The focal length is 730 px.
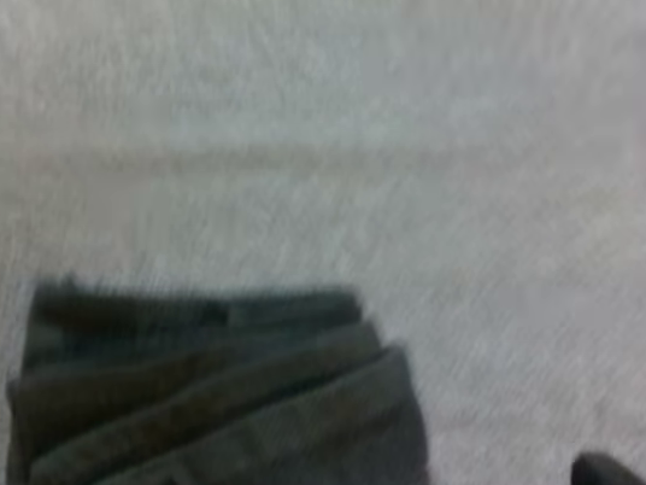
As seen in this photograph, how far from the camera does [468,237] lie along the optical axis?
350 millimetres

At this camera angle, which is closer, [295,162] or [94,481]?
[94,481]

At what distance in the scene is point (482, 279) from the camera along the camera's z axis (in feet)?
1.132

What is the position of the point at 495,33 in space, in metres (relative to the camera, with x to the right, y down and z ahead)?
(0.091, -0.110, 0.385)

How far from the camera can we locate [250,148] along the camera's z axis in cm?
35.4

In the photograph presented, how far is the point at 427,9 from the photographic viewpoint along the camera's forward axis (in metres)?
0.384

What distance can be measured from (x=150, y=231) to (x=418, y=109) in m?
0.144

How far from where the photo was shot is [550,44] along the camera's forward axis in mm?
389

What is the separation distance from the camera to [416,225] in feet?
1.147

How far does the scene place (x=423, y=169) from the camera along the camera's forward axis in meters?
0.358

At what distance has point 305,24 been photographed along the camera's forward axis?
37.6cm

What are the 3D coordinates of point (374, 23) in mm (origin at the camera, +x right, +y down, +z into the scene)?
(26, -113, 379)

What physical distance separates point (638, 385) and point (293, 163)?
0.191 m

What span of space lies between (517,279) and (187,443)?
179mm

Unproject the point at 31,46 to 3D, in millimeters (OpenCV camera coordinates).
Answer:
(-145, -98, 372)

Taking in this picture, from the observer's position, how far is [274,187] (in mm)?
350

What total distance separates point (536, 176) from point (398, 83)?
8.3cm

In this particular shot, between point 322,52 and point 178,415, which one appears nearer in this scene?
point 178,415

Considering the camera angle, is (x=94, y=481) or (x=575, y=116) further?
(x=575, y=116)

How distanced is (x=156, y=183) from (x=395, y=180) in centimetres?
11.4
